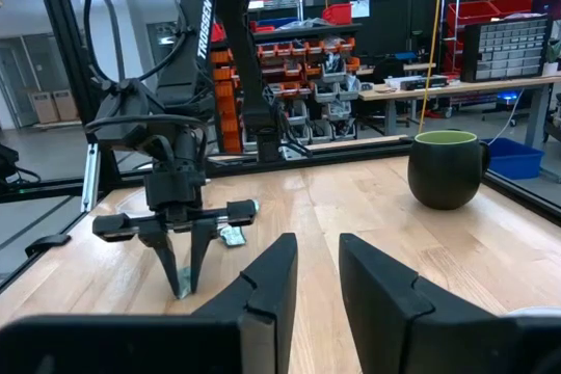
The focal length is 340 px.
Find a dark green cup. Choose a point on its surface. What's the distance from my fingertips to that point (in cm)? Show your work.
Where the fingertips would meet: at (315, 246), depth ≈ 10.9 cm
Dark green cup: at (451, 157), depth ≈ 46.3 cm
Forward = object depth − fingertip depth = 46.3 − 10.9 = 35.4 cm
Right of the fingertips ≈ 22.2 cm
Down from the fingertips ≈ -6.3 cm
Straight-line distance = √(forward² + right² + down²) = √(35.4² + 22.2² + (-6.3)²) = 42.3 cm
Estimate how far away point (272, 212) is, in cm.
55.7
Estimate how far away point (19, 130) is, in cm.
527.3
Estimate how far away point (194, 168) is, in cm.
40.4
